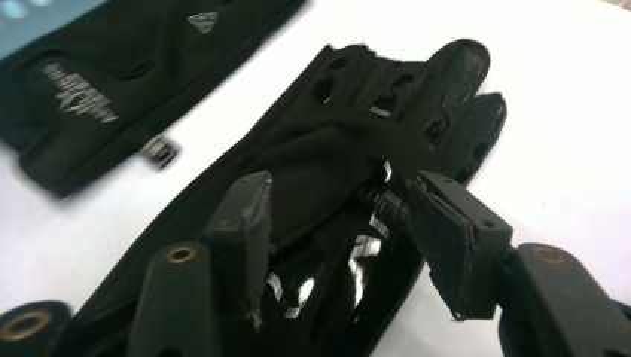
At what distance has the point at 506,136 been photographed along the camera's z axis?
0.548 feet

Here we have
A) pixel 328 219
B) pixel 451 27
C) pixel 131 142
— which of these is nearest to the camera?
pixel 328 219

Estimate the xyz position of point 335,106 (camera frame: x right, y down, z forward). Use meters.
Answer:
(0.011, -0.037, 0.166)

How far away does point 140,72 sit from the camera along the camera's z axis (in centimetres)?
17.8

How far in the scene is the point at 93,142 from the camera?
159 mm

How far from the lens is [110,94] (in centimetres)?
17.1

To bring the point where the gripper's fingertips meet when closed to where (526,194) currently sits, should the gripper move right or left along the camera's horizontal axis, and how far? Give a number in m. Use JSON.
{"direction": "right", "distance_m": 0.092}

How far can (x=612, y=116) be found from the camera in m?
0.173

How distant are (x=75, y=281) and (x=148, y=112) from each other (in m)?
0.086

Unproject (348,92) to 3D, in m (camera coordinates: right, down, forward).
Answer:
(0.018, -0.045, 0.168)

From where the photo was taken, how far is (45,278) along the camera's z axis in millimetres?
133

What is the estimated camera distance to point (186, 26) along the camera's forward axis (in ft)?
0.633

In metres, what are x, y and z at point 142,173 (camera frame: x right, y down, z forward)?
(-0.082, -0.003, 0.154)

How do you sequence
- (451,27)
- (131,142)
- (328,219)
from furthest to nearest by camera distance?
(451,27) → (131,142) → (328,219)

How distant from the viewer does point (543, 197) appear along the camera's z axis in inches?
5.99

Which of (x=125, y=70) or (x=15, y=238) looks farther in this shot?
(x=125, y=70)

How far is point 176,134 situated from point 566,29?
0.244 m

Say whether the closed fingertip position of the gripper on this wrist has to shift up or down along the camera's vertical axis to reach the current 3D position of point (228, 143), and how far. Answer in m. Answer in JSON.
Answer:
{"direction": "up", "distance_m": 0.026}

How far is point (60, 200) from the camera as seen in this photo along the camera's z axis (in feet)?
0.486

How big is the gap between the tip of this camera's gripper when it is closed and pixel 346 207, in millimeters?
18

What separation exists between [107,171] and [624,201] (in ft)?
0.807

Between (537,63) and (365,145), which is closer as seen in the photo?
(365,145)

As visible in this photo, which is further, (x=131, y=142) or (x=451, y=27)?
(x=451, y=27)

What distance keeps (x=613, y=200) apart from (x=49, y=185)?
265 millimetres

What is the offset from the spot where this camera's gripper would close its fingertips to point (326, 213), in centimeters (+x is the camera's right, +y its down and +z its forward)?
(-0.4, 0.5, 1.1)

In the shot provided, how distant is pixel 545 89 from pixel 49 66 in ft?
0.899
